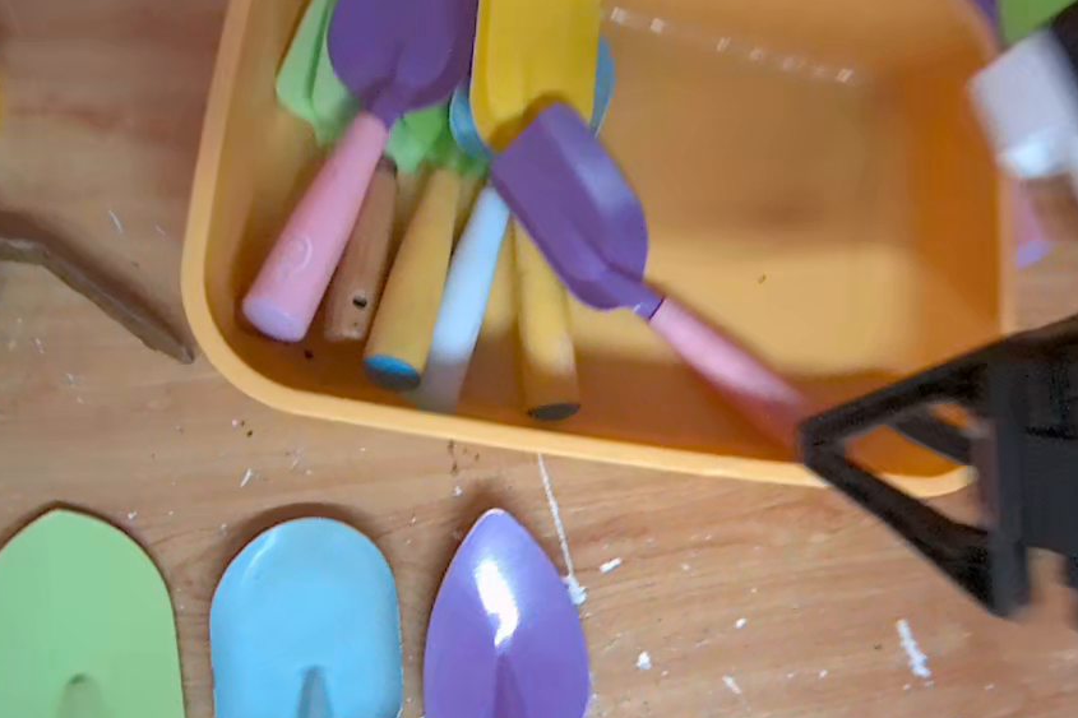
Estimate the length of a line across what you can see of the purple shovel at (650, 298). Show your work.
Physical span ~ 16.5 cm
Edges: (521, 134), (746, 419)
Span in pixels = sqrt((746 - 521)**2 + (419 - 134)**2) = 363 px
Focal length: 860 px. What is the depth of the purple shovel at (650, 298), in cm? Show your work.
Depth = focal length * physical span / span in pixels = 860 * 16.5 / 363 = 39.1 cm
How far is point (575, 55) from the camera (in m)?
0.416
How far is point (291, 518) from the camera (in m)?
0.371
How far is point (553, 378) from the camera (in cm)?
39.0
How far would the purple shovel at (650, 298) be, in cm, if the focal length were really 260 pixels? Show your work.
Depth = focal length * physical span / span in pixels = 260 * 16.5 / 363 = 11.8 cm
